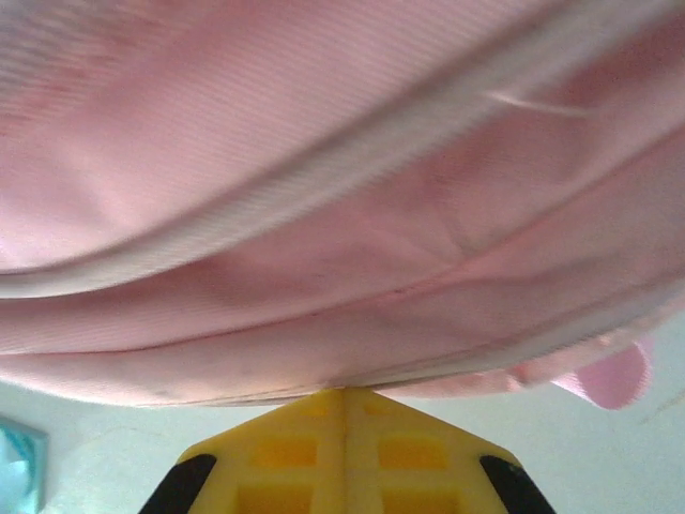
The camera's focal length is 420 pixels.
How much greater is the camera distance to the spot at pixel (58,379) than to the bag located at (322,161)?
About 0.024 meters further away.
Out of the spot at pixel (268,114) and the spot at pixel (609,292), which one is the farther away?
That's the spot at pixel (609,292).
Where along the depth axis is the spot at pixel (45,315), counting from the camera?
Estimated at 0.083 meters.
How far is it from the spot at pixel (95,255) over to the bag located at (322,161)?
Just about 0.042 meters.
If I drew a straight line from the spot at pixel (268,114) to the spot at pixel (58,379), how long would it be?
0.074 meters
